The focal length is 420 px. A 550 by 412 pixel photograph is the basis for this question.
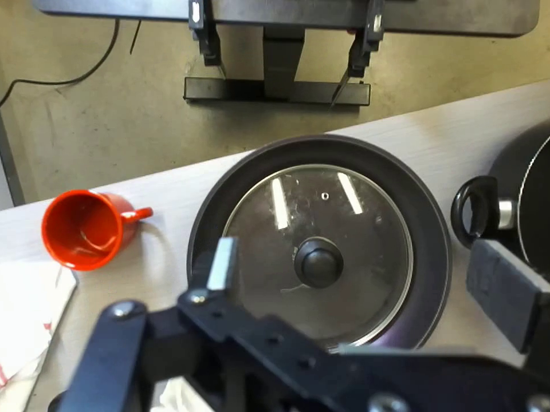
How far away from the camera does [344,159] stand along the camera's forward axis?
523mm

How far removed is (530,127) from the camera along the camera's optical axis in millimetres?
544

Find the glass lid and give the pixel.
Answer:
(273, 298)

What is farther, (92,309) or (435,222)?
(92,309)

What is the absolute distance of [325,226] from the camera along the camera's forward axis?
1.785 feet

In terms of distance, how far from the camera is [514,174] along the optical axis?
0.467 metres

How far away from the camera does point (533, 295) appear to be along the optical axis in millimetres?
125

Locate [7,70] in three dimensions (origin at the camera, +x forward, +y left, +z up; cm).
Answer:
(149.4, 95.1, 48.2)

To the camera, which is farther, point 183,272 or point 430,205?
point 183,272

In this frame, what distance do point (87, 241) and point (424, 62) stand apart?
51.67 inches

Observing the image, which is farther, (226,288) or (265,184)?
(265,184)

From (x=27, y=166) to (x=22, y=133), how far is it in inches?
4.73

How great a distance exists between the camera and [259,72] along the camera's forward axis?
57.01 inches

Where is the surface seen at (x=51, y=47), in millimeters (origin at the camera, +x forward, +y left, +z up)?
(1489, 792, 564)

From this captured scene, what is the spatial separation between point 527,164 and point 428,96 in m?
1.109

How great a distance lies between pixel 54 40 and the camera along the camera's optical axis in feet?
4.879

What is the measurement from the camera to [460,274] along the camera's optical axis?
0.557 m

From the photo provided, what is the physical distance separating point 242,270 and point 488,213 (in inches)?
11.70
